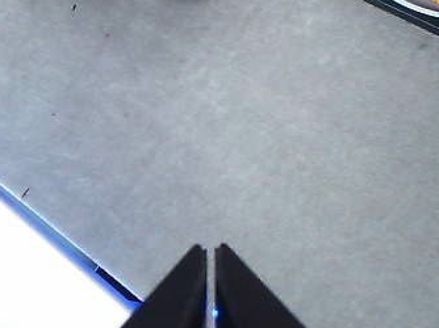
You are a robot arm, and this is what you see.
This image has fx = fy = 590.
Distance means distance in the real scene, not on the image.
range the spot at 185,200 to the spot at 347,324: 5.3 inches.
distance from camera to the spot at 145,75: 17.9 inches.
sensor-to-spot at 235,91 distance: 17.0 inches.
